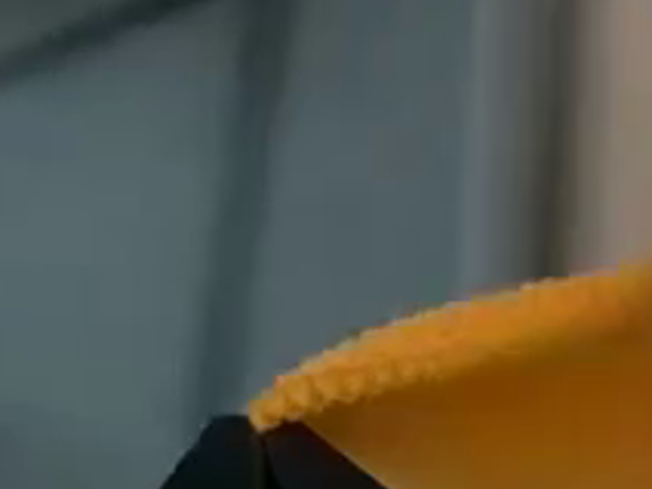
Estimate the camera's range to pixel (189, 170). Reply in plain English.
Close to 204 centimetres.

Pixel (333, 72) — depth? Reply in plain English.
188 centimetres, roughly.

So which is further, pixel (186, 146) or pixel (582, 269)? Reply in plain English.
Pixel (186, 146), by depth.

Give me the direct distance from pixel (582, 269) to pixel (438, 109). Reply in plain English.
I get 125 centimetres.

